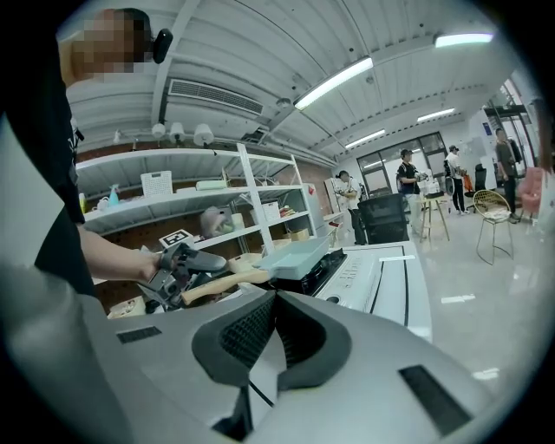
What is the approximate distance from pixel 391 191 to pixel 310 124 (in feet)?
12.945

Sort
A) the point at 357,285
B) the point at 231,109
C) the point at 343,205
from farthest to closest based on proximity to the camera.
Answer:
the point at 343,205 > the point at 231,109 > the point at 357,285

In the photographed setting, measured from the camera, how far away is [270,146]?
7.990ft

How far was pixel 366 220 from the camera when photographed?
1.351 meters

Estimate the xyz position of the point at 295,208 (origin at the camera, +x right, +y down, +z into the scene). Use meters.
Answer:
(0.303, -0.281, 2.293)

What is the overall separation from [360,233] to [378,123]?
3113 mm

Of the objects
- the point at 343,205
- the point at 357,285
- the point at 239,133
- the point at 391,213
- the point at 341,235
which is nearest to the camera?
the point at 357,285

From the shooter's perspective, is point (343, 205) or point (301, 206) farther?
point (343, 205)

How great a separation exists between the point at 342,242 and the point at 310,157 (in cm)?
261.7

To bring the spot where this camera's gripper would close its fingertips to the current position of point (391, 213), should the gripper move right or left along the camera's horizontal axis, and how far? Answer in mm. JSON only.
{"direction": "right", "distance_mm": 1187}

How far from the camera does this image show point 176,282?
0.197m

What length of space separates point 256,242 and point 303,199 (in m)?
1.044

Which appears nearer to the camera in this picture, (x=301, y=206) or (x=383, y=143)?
(x=301, y=206)

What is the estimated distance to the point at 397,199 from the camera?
3.291 feet

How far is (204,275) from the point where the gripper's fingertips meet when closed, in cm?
20.0

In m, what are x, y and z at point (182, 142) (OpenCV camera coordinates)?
(-0.972, -0.834, 1.031)

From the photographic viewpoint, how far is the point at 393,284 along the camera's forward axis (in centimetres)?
26.1

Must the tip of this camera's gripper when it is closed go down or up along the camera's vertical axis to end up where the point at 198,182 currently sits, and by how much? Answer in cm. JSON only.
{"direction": "up", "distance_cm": 40.0}

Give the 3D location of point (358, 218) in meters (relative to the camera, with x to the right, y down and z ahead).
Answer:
(1.664, -0.132, 2.466)

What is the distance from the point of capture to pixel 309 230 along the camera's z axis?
2.169 meters

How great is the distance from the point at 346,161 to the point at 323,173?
4.262 feet

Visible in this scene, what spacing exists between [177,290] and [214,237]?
0.959m

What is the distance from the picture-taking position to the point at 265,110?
189.5 centimetres

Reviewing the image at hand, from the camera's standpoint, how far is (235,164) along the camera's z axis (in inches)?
60.69

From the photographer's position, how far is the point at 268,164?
1781 millimetres

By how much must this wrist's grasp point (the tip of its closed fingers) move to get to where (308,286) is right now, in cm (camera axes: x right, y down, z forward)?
(7.2, 8.1, 15.8)

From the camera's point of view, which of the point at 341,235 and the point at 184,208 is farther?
the point at 341,235
